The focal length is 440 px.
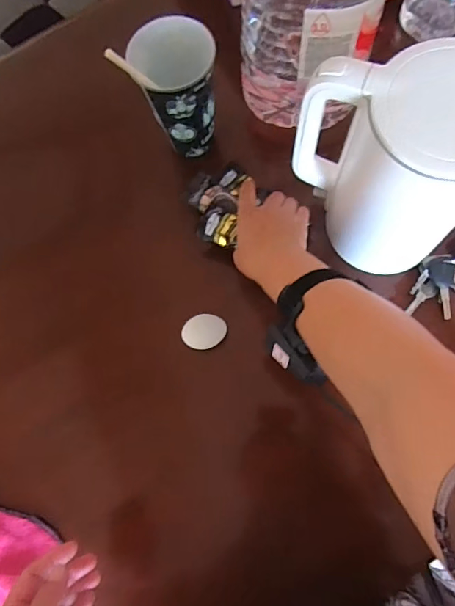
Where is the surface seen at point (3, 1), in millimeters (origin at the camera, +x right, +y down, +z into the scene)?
(-553, -745, 1076)

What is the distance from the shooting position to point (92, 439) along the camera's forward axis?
1.763ft

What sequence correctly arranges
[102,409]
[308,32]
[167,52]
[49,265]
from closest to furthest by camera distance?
[308,32]
[167,52]
[102,409]
[49,265]

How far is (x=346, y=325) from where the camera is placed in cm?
32.6

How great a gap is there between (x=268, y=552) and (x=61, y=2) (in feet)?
4.218

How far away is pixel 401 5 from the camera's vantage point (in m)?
0.610

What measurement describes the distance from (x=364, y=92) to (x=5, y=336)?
1.764ft

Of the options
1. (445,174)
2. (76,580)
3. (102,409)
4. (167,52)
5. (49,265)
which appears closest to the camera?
(445,174)

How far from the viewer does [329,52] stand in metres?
0.463

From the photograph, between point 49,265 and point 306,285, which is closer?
point 306,285

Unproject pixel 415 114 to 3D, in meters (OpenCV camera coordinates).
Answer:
(0.150, -0.151, 0.347)

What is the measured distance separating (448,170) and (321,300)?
14.0 cm

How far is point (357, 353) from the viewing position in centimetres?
31.0

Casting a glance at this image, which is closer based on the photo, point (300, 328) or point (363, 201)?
point (300, 328)

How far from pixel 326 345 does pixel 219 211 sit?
24.9 centimetres

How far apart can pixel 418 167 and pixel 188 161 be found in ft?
1.153

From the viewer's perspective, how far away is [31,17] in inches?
42.15

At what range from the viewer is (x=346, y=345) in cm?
32.1

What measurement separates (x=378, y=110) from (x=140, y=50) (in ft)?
0.936

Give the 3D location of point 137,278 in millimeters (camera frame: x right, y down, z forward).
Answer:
(-123, -34, 598)

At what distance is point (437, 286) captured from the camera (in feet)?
1.717

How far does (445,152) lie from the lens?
1.117ft

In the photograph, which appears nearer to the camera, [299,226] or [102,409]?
[299,226]
